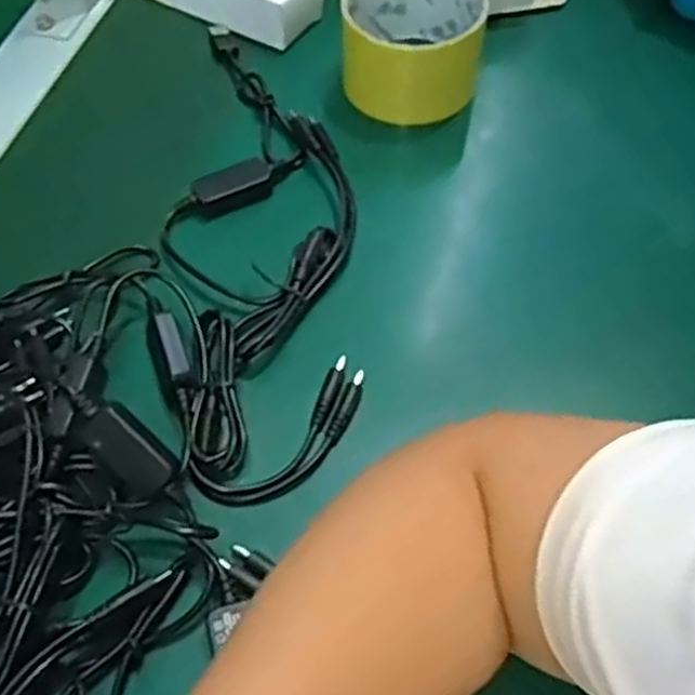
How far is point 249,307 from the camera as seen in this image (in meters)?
0.425

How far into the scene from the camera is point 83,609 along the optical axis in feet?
1.132

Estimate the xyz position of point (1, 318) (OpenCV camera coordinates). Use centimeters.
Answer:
(-16.5, -1.4, 39.2)

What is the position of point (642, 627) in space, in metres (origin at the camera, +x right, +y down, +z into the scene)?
(0.073, 0.070, 0.216)

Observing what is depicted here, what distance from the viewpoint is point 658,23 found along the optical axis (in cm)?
53.7

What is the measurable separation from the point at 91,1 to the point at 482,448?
427mm

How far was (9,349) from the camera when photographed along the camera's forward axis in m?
0.393

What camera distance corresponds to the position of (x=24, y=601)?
0.311 metres

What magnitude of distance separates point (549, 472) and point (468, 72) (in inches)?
10.92

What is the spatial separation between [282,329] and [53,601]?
16.2 cm

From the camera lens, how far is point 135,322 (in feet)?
1.385

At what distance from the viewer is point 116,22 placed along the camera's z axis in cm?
54.6

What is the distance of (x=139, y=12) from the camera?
0.559 metres

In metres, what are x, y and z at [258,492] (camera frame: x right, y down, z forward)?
(-0.040, 0.064, 0.372)

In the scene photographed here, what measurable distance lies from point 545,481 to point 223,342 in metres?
0.173

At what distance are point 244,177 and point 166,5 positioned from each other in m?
0.180

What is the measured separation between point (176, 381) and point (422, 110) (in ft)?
0.725

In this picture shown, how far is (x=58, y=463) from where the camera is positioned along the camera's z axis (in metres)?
0.355
